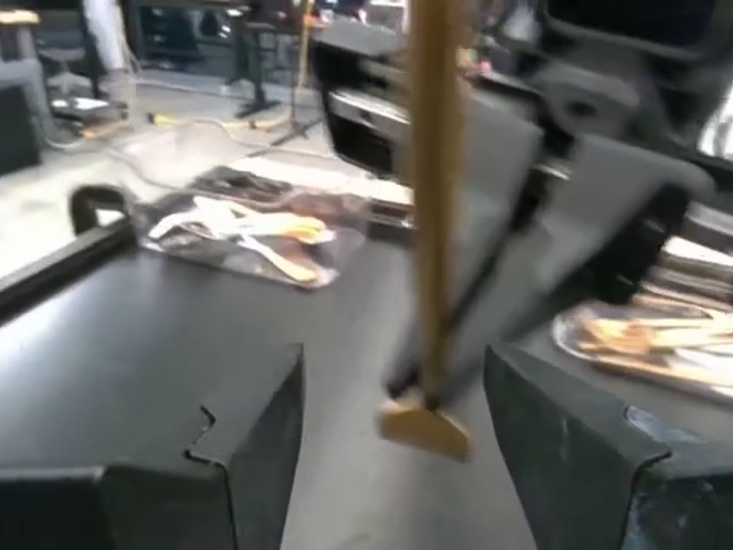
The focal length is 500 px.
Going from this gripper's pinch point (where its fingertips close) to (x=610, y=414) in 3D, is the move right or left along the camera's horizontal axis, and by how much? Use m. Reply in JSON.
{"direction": "right", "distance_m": 0.028}

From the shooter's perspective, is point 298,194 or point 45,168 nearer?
point 298,194

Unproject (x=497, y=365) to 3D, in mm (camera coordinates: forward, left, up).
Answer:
(100, -26, -18)

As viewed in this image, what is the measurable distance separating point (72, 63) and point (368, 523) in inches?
183.58

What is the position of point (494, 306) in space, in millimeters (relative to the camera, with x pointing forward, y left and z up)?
(122, -31, -8)

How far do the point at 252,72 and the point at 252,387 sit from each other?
4793 millimetres

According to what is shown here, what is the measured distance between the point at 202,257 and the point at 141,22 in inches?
204.62

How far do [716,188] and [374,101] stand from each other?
11.4cm

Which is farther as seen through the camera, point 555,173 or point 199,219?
point 199,219

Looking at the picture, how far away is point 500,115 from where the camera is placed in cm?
14.1

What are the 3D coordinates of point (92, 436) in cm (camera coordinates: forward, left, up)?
(30.7, 17.5, -10.3)

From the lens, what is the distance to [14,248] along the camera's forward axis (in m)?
2.157

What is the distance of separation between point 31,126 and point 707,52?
364.2 centimetres

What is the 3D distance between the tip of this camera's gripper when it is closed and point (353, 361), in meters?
0.285

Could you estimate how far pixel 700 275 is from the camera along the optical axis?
51.1cm

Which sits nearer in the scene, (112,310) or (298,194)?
(112,310)

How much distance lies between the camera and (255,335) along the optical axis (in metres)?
0.409

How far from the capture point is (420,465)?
30.7 cm

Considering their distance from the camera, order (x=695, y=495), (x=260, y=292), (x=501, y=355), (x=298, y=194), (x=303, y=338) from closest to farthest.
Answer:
(x=695, y=495) < (x=501, y=355) < (x=303, y=338) < (x=260, y=292) < (x=298, y=194)

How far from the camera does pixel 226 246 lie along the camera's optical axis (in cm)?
51.7

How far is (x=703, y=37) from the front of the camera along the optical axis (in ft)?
0.427

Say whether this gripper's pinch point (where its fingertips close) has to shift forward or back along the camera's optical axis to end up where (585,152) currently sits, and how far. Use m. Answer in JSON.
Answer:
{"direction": "forward", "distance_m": 0.021}

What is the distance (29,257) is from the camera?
2087mm

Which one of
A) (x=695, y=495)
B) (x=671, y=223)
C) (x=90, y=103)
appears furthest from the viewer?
(x=90, y=103)

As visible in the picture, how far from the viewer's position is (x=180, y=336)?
400 mm

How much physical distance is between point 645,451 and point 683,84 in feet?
0.381

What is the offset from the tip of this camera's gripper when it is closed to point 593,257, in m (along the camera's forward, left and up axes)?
(0.018, -0.051, 0.025)
